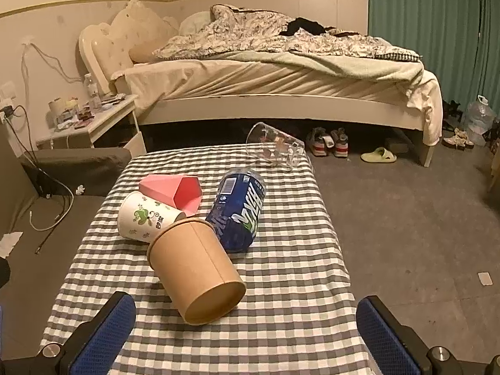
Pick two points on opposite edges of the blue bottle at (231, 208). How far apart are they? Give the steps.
Real span ≈ 6.0 cm
Edge pixels: (214, 201), (258, 219)
Span in pixels = √((258 − 214)² + (219 − 201)²) = 48 px
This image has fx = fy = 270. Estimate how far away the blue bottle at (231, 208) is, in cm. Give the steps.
Distance from the camera = focal length × real span ÷ span in pixels = 270 × 6.0 ÷ 48 = 33.8 cm
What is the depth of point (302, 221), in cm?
39.0
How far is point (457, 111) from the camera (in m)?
2.228
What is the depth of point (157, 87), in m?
1.335
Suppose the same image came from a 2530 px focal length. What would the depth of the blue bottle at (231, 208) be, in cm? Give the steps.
Distance from the camera = focal length × real span ÷ span in pixels = 2530 × 6.0 ÷ 48 = 316.2 cm
